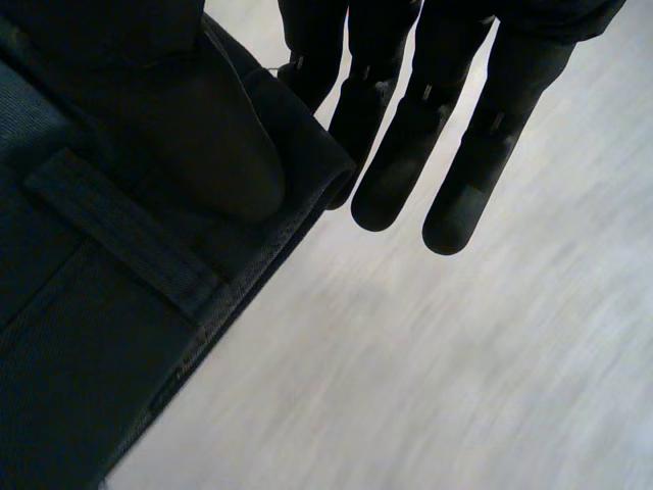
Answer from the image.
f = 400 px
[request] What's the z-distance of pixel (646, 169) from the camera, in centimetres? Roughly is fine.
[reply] 72 centimetres
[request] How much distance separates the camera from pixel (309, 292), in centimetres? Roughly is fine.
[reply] 54 centimetres
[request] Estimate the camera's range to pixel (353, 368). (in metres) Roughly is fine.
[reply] 0.52 metres
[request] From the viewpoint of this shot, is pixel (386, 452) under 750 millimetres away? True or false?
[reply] true
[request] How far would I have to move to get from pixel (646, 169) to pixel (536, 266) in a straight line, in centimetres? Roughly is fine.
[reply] 32 centimetres
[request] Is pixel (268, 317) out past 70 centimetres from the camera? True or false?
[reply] false
